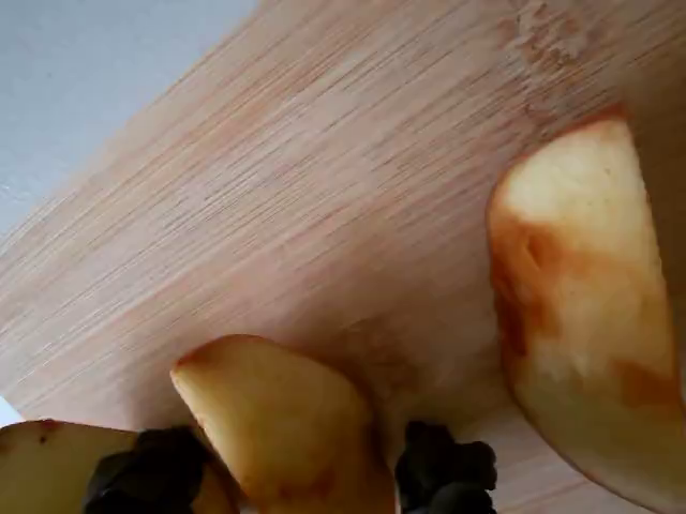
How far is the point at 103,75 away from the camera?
0.321 feet

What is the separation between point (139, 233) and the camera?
10.9 centimetres

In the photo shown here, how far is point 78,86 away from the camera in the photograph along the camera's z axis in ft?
0.328

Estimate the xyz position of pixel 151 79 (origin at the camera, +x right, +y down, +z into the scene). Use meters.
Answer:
(-0.042, -0.052, 0.096)

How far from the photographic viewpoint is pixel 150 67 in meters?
0.095

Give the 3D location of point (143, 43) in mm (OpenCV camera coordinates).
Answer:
(-43, -60, 94)

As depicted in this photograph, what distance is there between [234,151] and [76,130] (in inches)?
1.80

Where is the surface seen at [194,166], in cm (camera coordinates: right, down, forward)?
(-3.2, -3.1, 10.1)

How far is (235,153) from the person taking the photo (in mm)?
98

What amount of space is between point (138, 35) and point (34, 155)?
0.047 metres

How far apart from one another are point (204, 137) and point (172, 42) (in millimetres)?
23

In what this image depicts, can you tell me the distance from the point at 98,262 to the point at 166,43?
6.5 centimetres

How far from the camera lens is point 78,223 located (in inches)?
4.39

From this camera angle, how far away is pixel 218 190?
4.02 inches

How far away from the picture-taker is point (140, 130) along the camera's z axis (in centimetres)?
10.1

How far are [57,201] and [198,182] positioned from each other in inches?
1.78

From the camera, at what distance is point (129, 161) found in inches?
4.08
